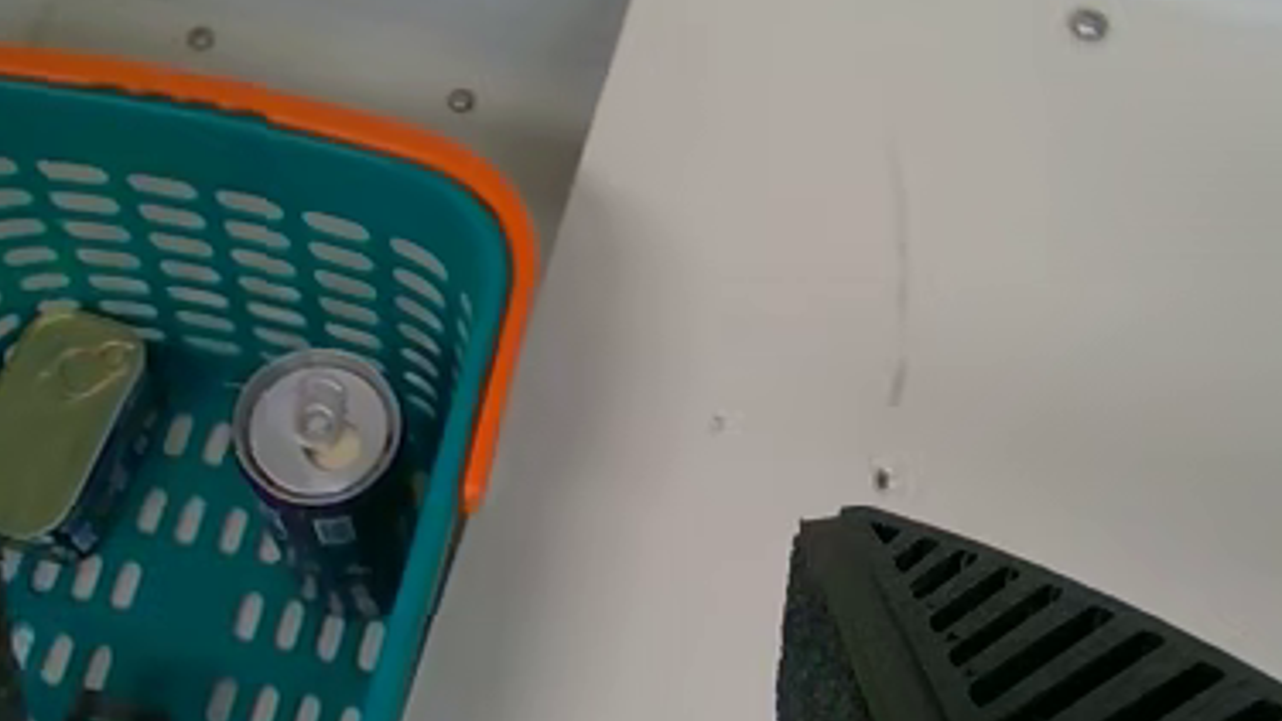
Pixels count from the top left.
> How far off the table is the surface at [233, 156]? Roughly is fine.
21 millimeters
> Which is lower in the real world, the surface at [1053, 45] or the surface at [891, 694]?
the surface at [1053, 45]
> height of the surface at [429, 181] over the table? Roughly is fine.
43 millimeters
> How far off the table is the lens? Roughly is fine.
416 millimeters
